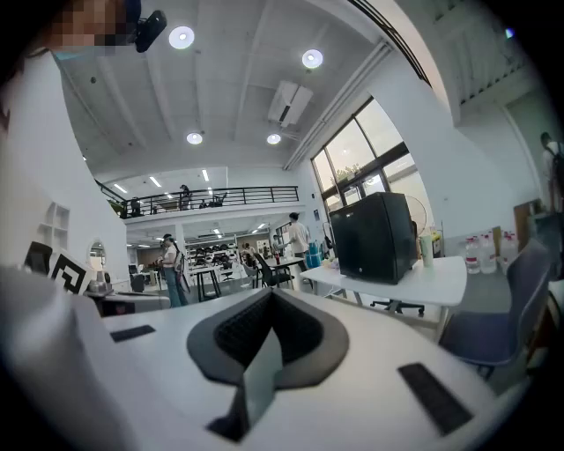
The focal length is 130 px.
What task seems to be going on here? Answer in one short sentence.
It isn't clear, as the gripper is over a white surface and doesn't seem to be holding anything.
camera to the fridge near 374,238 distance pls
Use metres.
0.61
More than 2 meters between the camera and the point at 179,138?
yep
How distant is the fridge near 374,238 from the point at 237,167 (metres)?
6.51
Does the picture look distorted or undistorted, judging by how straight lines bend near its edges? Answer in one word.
Distorted
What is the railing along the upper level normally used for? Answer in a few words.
Keeping people from falling
